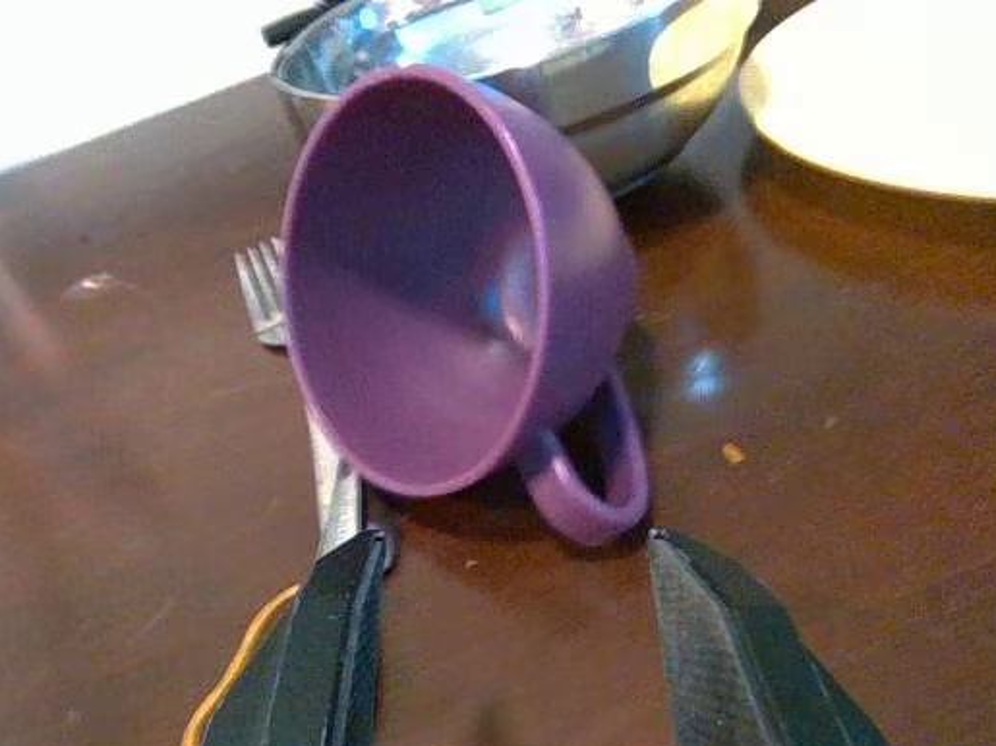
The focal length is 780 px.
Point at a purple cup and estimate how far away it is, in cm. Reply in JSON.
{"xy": [463, 269], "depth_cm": 22.8}
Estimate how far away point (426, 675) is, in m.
0.174
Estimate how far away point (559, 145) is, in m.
0.173
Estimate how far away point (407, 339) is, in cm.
22.7
